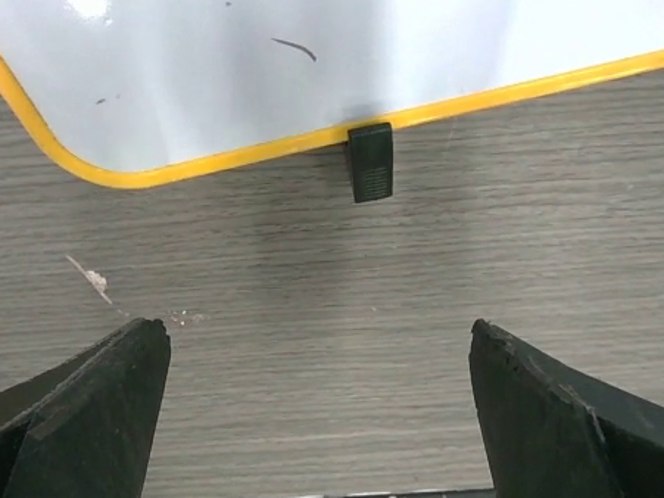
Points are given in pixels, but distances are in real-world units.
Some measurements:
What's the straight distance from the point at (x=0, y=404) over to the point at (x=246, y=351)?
Roughly 5.2 inches.
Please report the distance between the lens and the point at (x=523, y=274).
Roughly 8.6 inches.
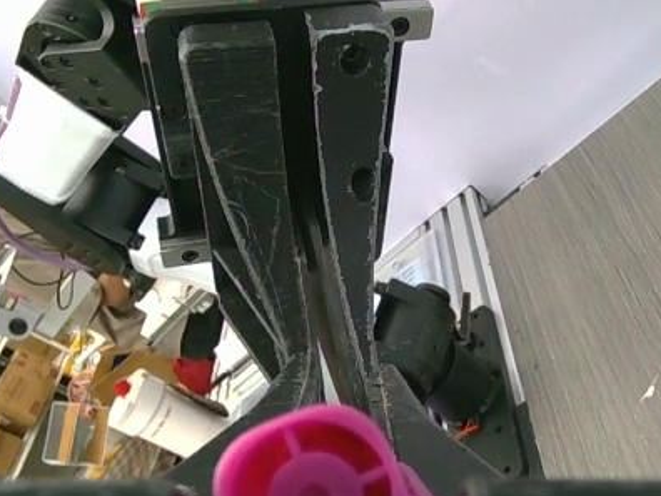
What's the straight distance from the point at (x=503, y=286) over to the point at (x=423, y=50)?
Roughly 10.5 inches.
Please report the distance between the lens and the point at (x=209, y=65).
Roughly 6.2 inches.
